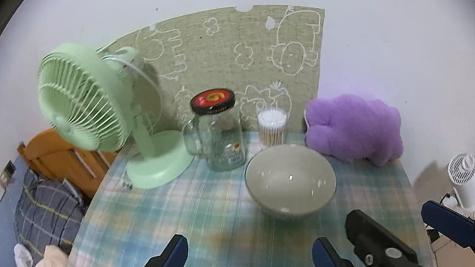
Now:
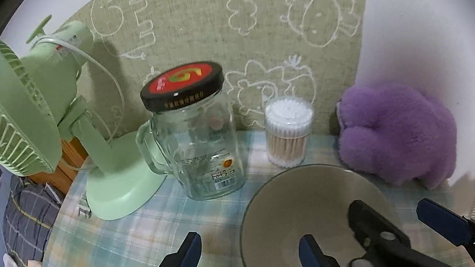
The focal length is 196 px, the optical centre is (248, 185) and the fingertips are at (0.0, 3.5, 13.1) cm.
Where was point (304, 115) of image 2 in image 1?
[281, 118]
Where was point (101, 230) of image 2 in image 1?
[142, 196]
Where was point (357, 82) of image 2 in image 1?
[318, 95]
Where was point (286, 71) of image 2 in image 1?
[271, 92]
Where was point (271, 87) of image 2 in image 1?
[262, 102]
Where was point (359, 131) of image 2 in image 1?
[319, 127]
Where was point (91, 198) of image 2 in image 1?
[134, 175]
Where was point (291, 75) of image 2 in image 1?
[274, 93]
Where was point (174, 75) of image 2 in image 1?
[208, 95]
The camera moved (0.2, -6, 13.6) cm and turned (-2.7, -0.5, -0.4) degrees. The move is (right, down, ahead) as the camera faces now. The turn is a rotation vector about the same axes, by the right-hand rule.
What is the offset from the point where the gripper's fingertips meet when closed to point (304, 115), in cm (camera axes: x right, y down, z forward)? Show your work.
Same point in image 1: (281, 118)
Lens distortion: too large to triangulate
Estimated depth ≈ 19.7 cm
Right of the camera ≈ 6.1 cm
Down from the camera ≈ -7.6 cm
From the fingertips = (right, down, depth) - fingertips = (6.1, -7.6, 19.7) - (0.0, 3.5, 13.1) = (6.1, -11.1, 6.6) cm
Is that point where the fingertips would close? no
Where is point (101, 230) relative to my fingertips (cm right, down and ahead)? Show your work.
Same point in image 1: (142, 196)
Lens distortion: too large to triangulate
Estimated depth ≈ 21.2 cm
Right of the camera ≈ -20.7 cm
Down from the camera ≈ 6.4 cm
From the fingertips = (right, down, depth) - fingertips = (-20.7, 6.4, 21.2) - (0.0, 3.5, 13.1) = (-20.7, 2.9, 8.1) cm
Is that point where the fingertips would close? no
